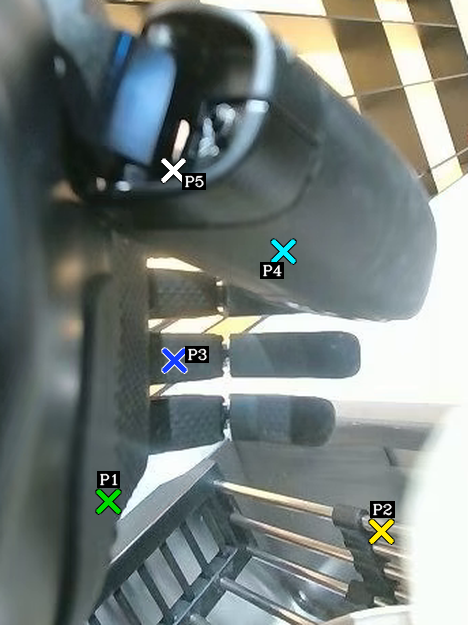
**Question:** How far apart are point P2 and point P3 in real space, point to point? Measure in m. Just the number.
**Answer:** 0.226

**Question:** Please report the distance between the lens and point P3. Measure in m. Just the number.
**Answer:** 0.120

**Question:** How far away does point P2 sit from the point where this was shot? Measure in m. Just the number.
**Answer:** 0.267

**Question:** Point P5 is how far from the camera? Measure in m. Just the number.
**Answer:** 0.052

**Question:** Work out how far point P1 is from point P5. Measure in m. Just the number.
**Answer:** 0.048

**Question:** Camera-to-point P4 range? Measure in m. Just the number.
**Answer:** 0.060

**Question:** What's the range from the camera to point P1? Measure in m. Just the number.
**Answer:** 0.064

